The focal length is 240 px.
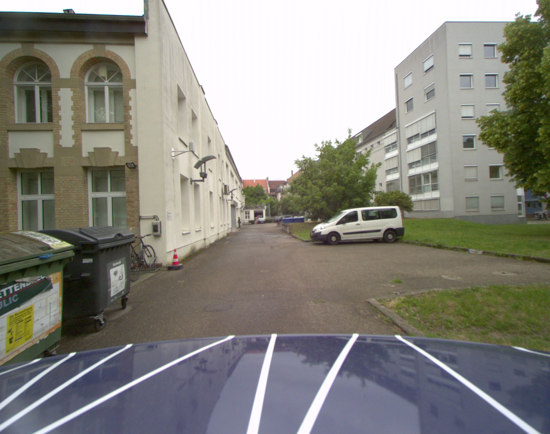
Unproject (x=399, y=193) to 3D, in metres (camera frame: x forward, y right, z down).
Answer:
(25.80, 13.28, -2.53)

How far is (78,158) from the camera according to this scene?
7417 mm

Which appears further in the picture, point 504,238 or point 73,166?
point 504,238

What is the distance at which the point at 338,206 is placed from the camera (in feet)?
75.5

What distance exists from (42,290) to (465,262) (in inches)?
386

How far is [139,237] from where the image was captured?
7.38 meters

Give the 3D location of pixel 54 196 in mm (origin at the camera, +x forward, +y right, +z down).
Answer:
(7331, -6742, -631)

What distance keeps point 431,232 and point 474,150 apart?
1399 cm

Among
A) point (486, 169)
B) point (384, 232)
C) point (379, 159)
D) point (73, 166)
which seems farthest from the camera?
point (379, 159)

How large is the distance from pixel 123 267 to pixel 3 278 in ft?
6.97

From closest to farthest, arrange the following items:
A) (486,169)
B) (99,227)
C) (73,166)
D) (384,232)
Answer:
(73,166)
(99,227)
(384,232)
(486,169)

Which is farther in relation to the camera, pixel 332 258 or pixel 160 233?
pixel 332 258

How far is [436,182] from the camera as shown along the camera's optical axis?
90.6 ft

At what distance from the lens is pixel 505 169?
11819 mm

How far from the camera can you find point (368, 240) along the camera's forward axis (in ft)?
40.9

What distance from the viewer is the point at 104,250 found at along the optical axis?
3381 mm

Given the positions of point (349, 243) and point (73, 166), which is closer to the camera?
point (73, 166)

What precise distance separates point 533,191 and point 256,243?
13486mm

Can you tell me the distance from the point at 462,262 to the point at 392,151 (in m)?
28.6

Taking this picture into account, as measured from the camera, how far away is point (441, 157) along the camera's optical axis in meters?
25.0

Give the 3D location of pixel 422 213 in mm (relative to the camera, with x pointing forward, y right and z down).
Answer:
(27822, 16988, -440)

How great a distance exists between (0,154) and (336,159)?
20.1 meters

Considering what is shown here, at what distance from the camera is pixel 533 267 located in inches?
256
